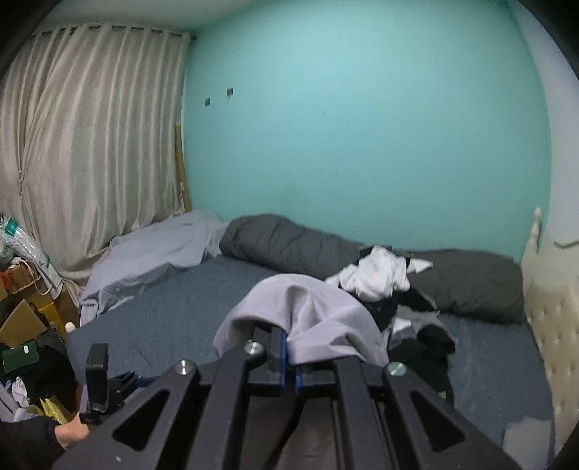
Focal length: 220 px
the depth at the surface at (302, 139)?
128.2 centimetres
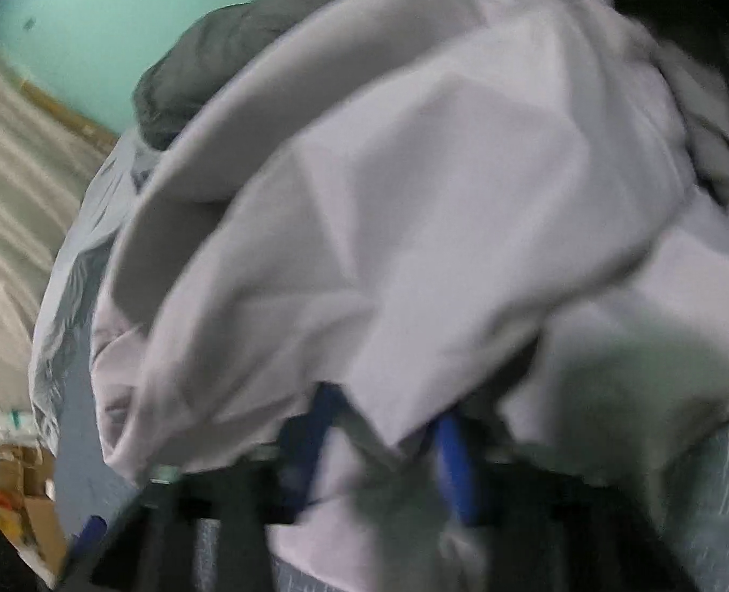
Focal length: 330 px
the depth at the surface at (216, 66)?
53.5 centimetres
